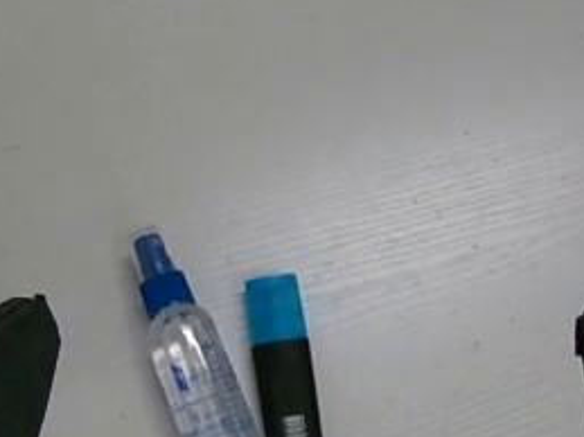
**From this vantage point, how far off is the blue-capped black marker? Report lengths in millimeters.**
roughly 407 millimeters

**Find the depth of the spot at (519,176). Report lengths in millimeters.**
roughly 466 millimeters

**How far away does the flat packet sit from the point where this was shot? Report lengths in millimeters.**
There isn't a flat packet in this view.

